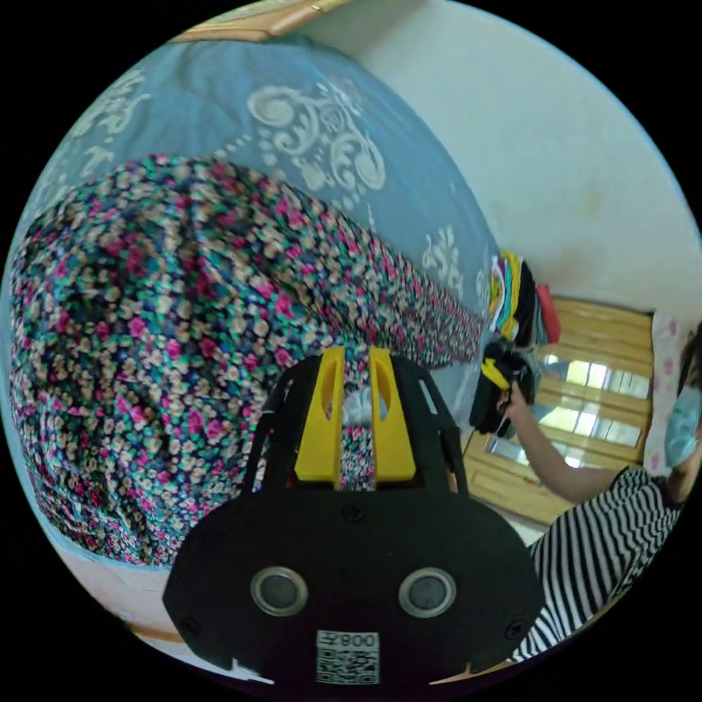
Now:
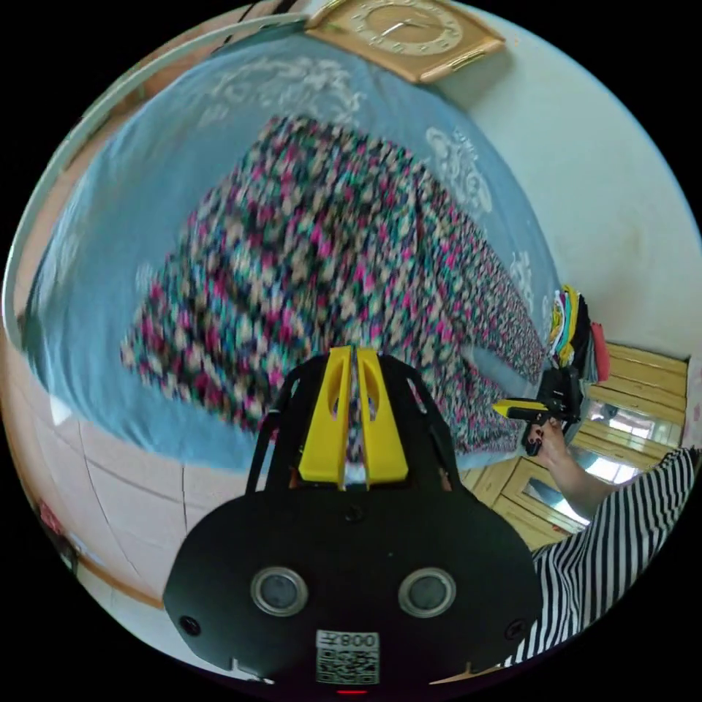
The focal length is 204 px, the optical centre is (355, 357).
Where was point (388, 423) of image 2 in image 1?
moved
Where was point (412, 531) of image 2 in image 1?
on the gripper
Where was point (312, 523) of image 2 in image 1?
on the gripper
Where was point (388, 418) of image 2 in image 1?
moved
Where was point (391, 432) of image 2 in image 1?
moved
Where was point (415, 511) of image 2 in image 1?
on the gripper
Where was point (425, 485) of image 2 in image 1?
on the gripper
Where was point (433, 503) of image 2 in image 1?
on the gripper
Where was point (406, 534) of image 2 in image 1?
on the gripper
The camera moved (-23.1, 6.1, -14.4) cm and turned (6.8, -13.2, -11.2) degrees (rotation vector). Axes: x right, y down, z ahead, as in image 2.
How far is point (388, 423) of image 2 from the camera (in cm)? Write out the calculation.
Same point in image 1: it moved, so can't triangulate
Depth by eye ~ 7.9 cm
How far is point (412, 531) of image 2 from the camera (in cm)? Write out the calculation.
Same point in image 1: it moves with the camera, so can't triangulate
Depth by eye ~ 4.2 cm
